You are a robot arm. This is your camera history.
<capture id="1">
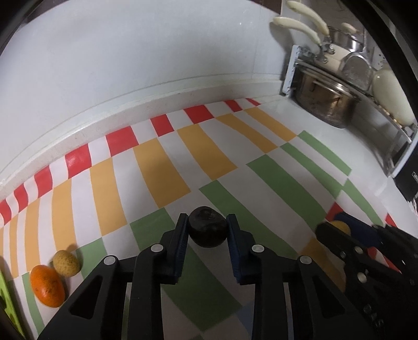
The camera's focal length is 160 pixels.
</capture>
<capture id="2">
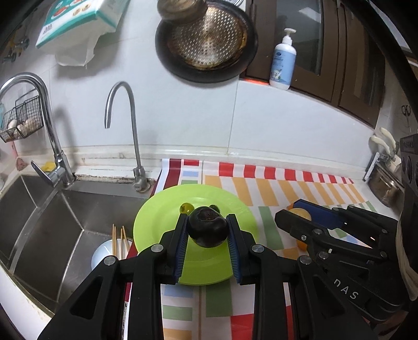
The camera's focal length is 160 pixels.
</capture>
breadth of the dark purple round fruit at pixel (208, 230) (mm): 26
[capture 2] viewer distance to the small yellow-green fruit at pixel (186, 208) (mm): 288
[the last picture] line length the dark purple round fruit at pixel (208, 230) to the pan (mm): 336
